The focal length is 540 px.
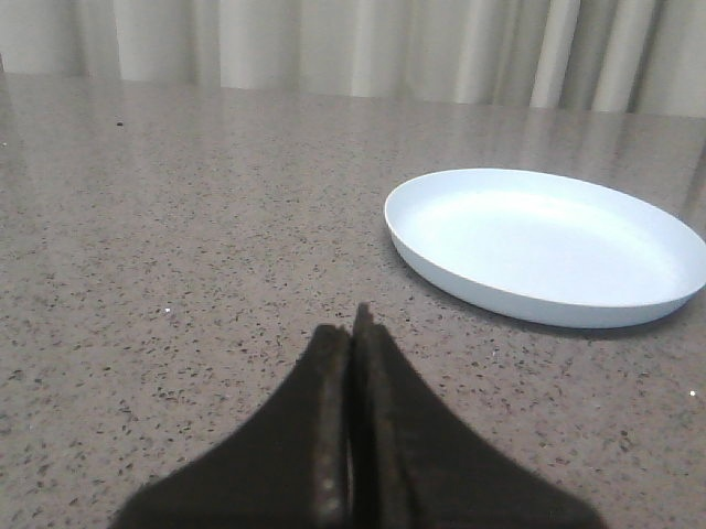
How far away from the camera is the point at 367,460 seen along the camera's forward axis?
0.084 m

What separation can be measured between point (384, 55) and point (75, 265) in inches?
20.83

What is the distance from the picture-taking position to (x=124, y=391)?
0.207 metres

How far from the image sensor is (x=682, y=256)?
0.317m

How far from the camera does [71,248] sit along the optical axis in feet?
1.002

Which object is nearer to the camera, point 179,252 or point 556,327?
point 556,327

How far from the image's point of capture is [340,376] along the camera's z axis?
95 mm

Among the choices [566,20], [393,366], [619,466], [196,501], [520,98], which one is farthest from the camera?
[520,98]

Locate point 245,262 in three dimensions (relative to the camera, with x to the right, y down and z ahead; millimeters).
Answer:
(-60, 13, 301)

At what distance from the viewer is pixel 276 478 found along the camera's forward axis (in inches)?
2.49

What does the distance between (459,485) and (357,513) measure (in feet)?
0.113

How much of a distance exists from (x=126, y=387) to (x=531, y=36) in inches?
26.18

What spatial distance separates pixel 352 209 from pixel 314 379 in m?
0.290

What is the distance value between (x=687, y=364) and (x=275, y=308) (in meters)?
0.189

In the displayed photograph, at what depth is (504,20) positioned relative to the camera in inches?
27.24

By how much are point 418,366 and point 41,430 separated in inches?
5.62

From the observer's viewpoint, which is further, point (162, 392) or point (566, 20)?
point (566, 20)

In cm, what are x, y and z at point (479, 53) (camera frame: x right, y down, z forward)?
(16.0, -23.9, 69.6)

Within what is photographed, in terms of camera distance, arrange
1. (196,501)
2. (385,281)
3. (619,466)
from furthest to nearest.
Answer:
(385,281) → (619,466) → (196,501)

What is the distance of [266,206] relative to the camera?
1.225ft

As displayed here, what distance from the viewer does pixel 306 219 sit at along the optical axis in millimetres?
359

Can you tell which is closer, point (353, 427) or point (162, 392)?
point (353, 427)

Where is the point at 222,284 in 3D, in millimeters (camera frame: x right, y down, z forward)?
(-68, 23, 280)
